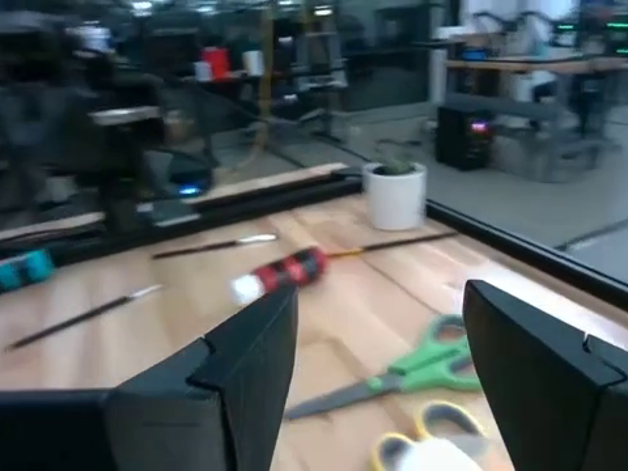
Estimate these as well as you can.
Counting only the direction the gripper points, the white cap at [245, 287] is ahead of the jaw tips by 10.3 inches.
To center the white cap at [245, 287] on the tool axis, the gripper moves 4.3 inches left and 5.3 inches down.
